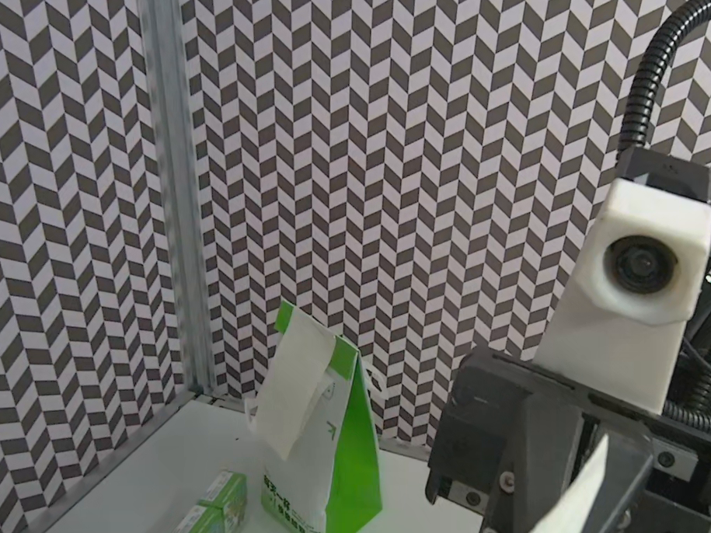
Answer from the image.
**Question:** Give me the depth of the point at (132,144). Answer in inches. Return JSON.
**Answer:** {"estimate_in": 27.6}

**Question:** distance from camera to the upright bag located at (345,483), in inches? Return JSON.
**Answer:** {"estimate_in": 23.2}

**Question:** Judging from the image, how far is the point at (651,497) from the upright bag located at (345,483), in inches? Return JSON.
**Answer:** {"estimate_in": 18.8}

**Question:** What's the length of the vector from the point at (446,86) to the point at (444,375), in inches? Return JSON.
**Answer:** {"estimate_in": 14.9}

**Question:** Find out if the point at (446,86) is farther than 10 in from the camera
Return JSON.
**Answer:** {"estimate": true}

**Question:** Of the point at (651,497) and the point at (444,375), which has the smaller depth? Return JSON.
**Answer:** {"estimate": "point at (651,497)"}

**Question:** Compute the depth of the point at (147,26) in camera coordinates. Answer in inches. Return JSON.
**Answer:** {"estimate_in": 26.8}

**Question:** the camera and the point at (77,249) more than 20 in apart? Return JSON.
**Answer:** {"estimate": true}

